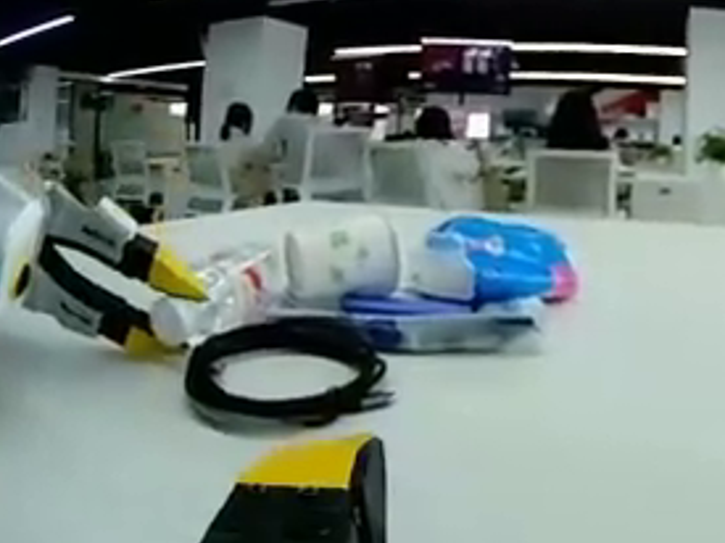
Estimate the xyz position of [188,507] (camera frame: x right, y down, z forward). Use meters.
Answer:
(-0.084, 0.102, 0.225)

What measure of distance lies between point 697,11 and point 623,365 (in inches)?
228.11

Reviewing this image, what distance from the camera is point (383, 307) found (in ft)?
1.459

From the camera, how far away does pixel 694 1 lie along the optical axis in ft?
14.612

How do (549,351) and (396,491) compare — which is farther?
(549,351)

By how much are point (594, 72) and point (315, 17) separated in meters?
3.076

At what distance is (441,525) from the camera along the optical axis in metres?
0.213

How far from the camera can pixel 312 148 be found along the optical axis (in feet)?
13.149

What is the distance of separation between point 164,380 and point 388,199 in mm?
3459

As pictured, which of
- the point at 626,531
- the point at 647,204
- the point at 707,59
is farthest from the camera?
the point at 707,59

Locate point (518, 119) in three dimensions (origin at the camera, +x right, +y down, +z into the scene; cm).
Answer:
(140.9, -140.1, 488.3)

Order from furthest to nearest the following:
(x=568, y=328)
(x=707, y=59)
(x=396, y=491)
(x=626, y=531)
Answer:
1. (x=707, y=59)
2. (x=568, y=328)
3. (x=396, y=491)
4. (x=626, y=531)

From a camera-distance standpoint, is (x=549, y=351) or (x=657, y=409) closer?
(x=657, y=409)

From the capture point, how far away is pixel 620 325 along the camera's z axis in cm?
44.0

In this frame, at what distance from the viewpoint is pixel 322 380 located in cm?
35.5

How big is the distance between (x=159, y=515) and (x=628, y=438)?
23.2cm

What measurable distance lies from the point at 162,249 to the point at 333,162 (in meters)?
3.703

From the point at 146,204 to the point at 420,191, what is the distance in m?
2.724

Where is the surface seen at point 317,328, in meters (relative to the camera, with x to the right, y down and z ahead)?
(-0.034, 0.041, 0.412)

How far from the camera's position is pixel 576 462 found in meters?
0.247

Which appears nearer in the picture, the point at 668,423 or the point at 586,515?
the point at 586,515

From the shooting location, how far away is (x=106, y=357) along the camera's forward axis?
15.19 inches

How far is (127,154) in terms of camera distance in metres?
4.923
